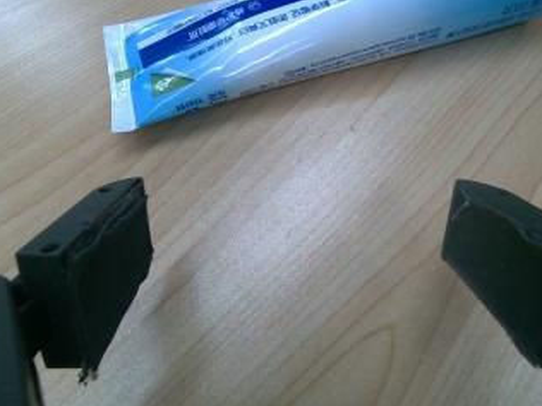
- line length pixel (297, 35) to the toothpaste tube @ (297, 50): 5 mm
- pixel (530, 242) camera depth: 70 mm
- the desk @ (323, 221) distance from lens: 127 mm
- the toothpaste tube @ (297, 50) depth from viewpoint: 137 mm
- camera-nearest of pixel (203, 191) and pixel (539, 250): pixel (539, 250)
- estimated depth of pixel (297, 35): 134 mm
